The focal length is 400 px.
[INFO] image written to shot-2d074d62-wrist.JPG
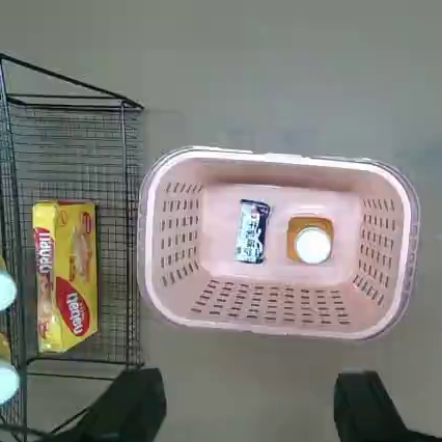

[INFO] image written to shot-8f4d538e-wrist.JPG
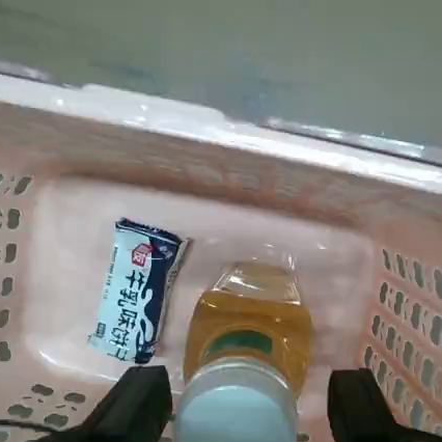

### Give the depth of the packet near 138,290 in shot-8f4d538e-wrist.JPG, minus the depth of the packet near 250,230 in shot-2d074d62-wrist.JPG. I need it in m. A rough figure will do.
-0.32 meters

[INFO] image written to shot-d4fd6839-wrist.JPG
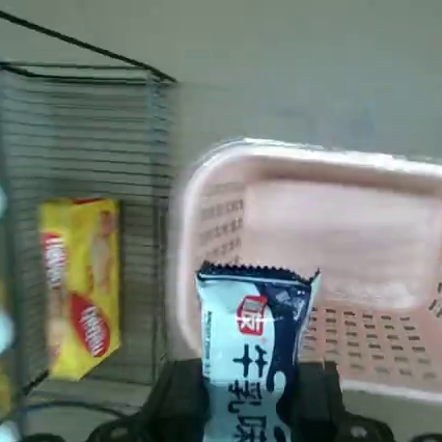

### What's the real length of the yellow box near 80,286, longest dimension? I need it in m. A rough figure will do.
About 0.20 meters

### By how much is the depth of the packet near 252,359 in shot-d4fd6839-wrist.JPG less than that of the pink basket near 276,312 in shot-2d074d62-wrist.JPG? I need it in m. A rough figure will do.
0.38 meters

